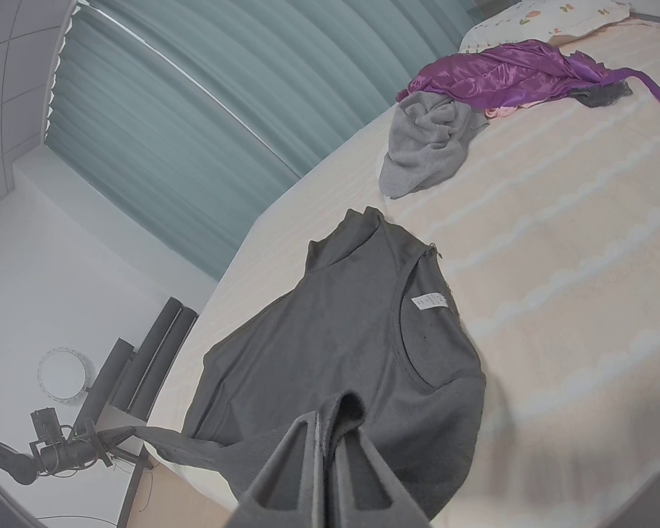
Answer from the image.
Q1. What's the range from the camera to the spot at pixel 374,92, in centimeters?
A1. Close to 135 cm.

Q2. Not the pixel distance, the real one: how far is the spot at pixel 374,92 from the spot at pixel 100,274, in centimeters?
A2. Looks like 272 cm.

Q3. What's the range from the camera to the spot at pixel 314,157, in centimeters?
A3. The depth is 167 cm.

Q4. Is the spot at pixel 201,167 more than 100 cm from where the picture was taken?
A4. yes

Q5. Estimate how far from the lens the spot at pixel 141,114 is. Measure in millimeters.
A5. Roughly 1497 mm.

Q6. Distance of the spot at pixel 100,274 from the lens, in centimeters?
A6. The depth is 174 cm.

